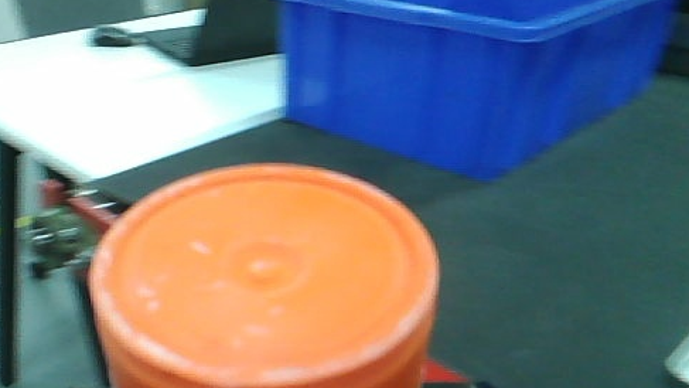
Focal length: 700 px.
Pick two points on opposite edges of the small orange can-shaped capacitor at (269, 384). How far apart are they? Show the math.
Real span ≈ 4.1 cm
Endpoints: (111, 384), (422, 384)
Span in pixels = 422 − 111 = 311 px
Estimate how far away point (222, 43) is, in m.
1.28
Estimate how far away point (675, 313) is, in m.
0.58
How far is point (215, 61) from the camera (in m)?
1.32
